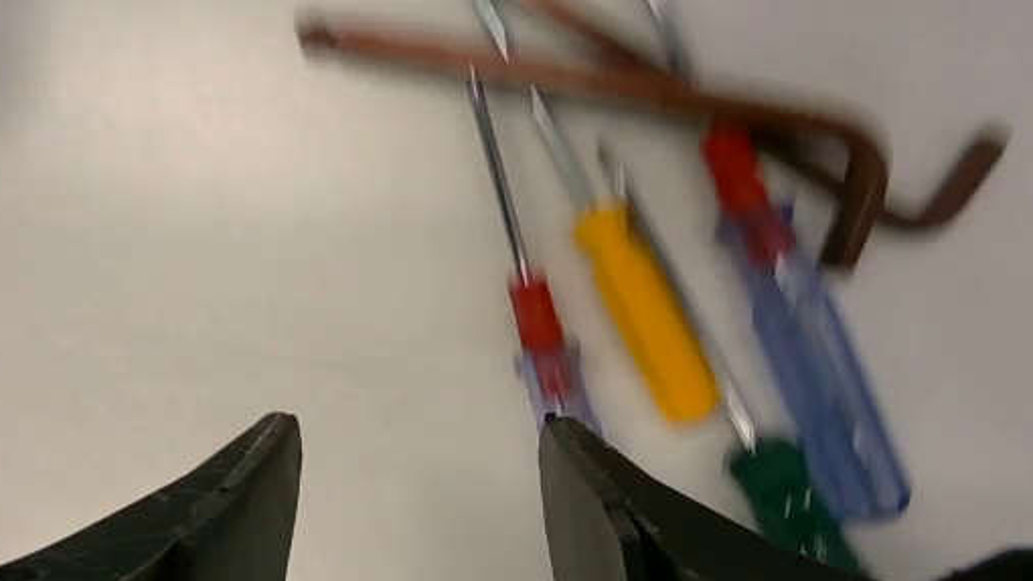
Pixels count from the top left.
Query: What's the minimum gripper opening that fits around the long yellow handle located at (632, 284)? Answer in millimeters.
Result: 19 mm
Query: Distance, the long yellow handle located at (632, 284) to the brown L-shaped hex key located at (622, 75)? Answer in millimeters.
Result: 60 mm
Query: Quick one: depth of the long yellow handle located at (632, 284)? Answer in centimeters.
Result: 23.2 cm
